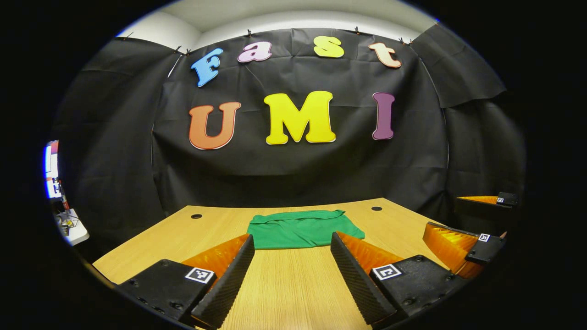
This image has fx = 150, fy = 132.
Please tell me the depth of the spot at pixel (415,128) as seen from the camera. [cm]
It's about 63.0 centimetres away.
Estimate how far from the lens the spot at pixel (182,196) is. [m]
The depth is 0.646 metres.
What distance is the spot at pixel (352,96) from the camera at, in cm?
About 62.9 centimetres.
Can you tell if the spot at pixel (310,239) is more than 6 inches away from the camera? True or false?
True.
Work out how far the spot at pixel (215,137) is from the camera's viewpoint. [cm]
It's roughly 63.5 centimetres from the lens.
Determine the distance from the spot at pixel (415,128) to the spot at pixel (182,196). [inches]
It's about 56.3 inches.
